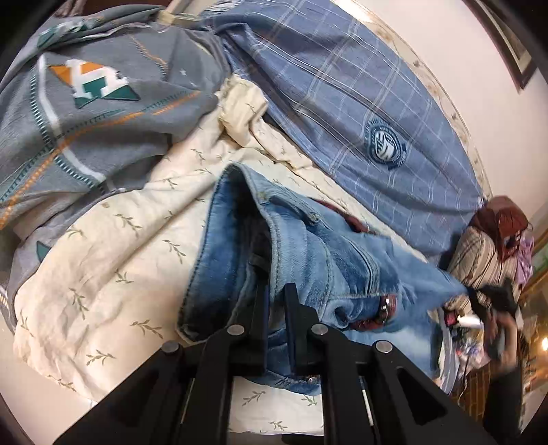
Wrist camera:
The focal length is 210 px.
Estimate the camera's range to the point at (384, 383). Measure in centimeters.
Around 4.7 centimeters.
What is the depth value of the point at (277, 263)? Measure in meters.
0.116 meters.
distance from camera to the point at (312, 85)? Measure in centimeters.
It's roughly 37.7 centimeters from the lens.
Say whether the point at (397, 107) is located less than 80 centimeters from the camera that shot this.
yes
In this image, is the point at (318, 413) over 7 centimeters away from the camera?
yes
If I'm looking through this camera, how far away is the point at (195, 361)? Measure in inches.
I'd estimate 2.5 inches.
